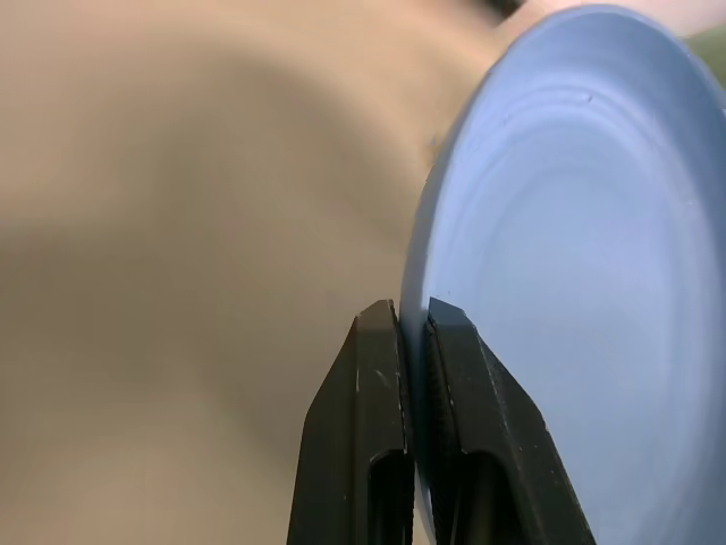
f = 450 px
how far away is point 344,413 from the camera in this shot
6.5 cm
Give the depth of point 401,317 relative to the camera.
8.5 cm
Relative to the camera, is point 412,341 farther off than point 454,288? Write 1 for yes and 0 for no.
0
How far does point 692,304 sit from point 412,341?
16.2 cm
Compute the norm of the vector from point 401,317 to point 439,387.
1.9 cm
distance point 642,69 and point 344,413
16.2 cm
